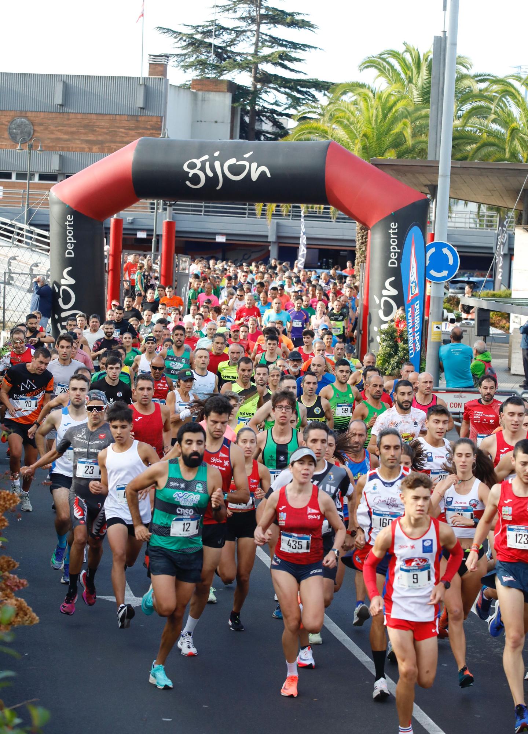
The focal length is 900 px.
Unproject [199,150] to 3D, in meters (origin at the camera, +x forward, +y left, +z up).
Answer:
(16.28, 1.16, 3.91)

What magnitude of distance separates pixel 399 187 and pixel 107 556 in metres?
8.97

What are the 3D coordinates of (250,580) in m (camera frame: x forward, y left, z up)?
(8.68, 0.13, -2.05)

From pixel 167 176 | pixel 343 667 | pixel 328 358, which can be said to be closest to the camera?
pixel 343 667

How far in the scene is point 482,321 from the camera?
596 inches

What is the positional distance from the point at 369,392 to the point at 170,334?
4.78 m

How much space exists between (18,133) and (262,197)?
35198 mm

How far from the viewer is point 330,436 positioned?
24.9ft

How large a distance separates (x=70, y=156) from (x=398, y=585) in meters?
45.0

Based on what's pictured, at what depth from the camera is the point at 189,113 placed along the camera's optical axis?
50.4 metres

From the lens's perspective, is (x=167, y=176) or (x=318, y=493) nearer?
(x=318, y=493)

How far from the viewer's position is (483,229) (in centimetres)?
4344

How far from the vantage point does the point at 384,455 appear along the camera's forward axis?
21.5 feet

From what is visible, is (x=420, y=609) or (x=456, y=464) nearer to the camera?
(x=420, y=609)

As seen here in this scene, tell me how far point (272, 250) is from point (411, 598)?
36409 mm

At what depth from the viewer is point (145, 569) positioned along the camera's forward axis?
8.69m

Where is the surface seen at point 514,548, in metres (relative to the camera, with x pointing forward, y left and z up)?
(5.96, -1.66, -1.20)

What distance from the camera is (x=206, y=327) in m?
14.8

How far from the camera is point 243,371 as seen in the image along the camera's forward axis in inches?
408

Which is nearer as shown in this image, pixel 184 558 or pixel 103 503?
pixel 184 558

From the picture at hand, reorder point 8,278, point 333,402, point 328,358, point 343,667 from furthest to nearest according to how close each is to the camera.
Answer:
point 8,278
point 328,358
point 333,402
point 343,667

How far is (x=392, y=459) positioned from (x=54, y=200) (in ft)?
40.2

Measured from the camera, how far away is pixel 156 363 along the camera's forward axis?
1115cm
